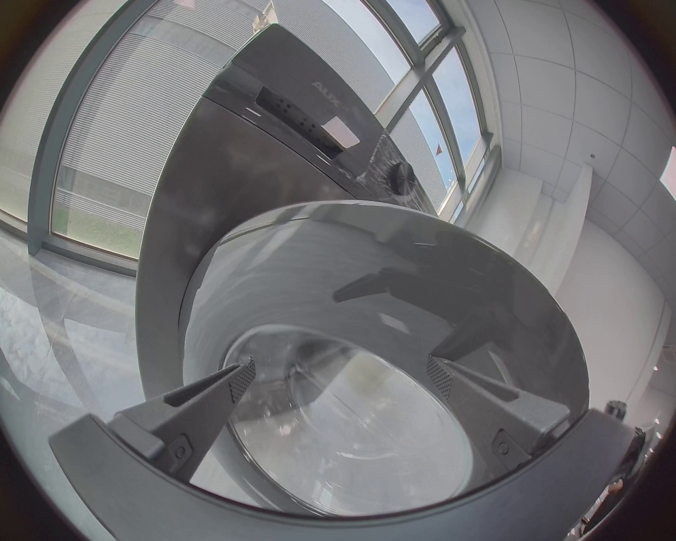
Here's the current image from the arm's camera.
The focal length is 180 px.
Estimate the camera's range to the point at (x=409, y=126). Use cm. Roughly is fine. 103 cm.
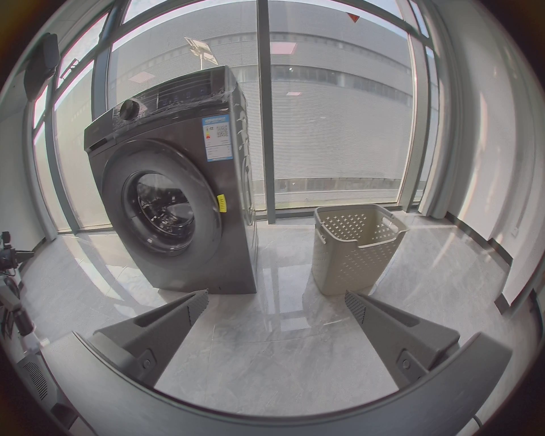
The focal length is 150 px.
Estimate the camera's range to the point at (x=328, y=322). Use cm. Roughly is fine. 51 cm.
